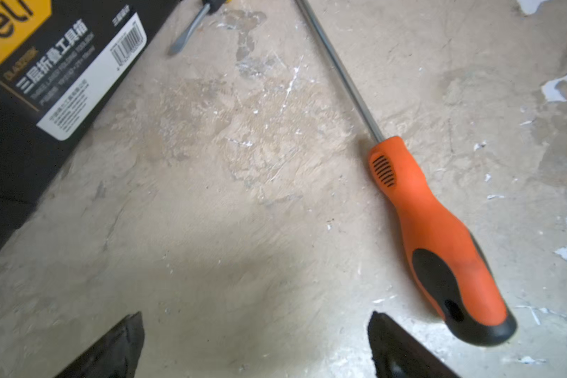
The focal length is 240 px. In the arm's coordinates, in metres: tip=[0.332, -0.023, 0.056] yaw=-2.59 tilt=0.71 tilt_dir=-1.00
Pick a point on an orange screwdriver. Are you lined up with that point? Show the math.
Orange screwdriver: at (445, 257)
Going straight down, the gripper lands at: (260, 304)
Gap right in the picture ≈ 0.091 m
Gap up in the picture ≈ 0.025 m
Picture right, in the arm's axes = (cos(yaw), sin(yaw)) = (cos(-2.59), sin(-2.59)) = (-0.852, -0.524)
Picture up, in the arm's axes = (-sin(yaw), cos(yaw)) = (0.524, -0.852)
Move = gap right × picture right + gap up × picture up = 0.091 × (-0.852, -0.524) + 0.025 × (0.524, -0.852) = (-0.064, -0.069) m
New position = tip + move = (0.332, -0.023) + (-0.064, -0.069) = (0.268, -0.092) m
Distance to move = √((-0.064)² + (-0.069)²) = 0.094 m
Lined up (within 0.02 m)? 0.094 ≥ 0.02, so no
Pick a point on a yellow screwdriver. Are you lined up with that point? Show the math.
Yellow screwdriver: at (213, 0)
Going straight down, the gripper lands at: (260, 304)
Gap right in the picture ≈ -0.033 m
Gap up in the picture ≈ 0.189 m
Picture right, in the arm's axes = (cos(yaw), sin(yaw)) = (cos(-2.59), sin(-2.59)) = (-0.852, -0.524)
Picture up, in the arm's axes = (-sin(yaw), cos(yaw)) = (0.524, -0.852)
Move = gap right × picture right + gap up × picture up = -0.033 × (-0.852, -0.524) + 0.189 × (0.524, -0.852) = (0.127, -0.144) m
New position = tip + move = (0.332, -0.023) + (0.127, -0.144) = (0.459, -0.167) m
Distance to move = √(0.127² + (-0.144)²) = 0.192 m
Lined up (within 0.02 m)? 0.192 ≥ 0.02, so no
